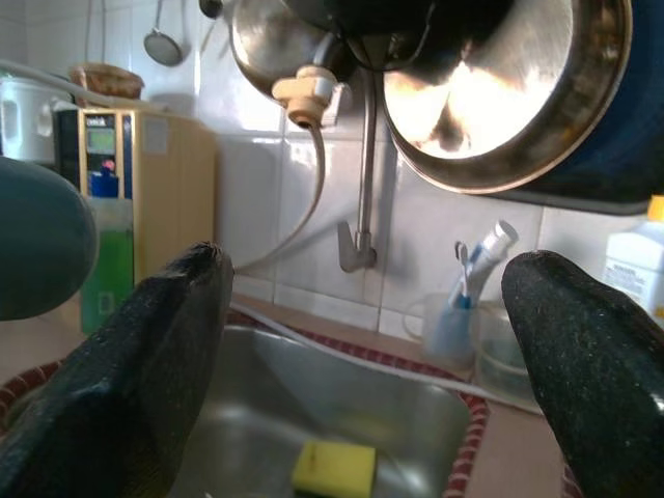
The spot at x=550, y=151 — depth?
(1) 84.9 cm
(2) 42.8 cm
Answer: 2
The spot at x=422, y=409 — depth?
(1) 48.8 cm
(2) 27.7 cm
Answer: 1
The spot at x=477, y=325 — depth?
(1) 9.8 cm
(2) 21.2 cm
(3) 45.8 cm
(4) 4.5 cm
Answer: 3
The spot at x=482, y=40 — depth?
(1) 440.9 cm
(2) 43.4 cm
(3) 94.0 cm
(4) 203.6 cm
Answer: 2
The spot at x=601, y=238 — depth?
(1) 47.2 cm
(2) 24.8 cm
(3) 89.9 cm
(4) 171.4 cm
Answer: 1
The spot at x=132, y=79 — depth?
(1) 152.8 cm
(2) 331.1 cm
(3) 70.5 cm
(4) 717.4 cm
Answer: 3
